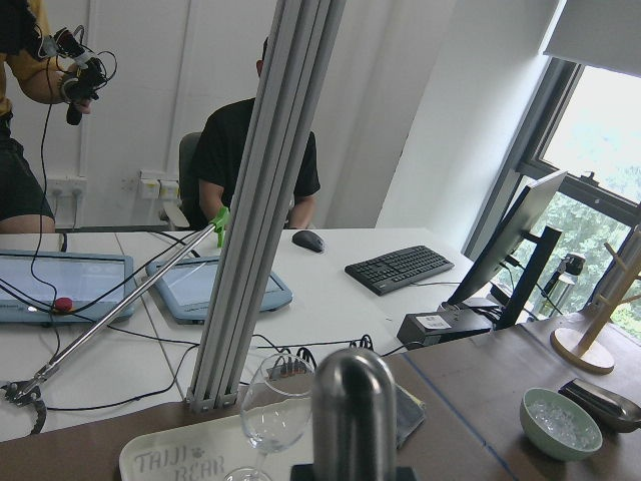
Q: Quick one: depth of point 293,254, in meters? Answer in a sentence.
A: The range from the camera to point 293,254 is 1.526 m.
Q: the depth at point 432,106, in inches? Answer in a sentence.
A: Along the camera's viewing axis, point 432,106 is 89.2 in out.
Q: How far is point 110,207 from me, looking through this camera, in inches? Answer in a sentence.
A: Measured from the camera, point 110,207 is 96.7 in away.
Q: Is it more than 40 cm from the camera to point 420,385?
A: Yes.
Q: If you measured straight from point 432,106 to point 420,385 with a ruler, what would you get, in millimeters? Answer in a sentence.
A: Taking depth into account, point 432,106 and point 420,385 are 1681 mm apart.
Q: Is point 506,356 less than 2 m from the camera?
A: Yes.
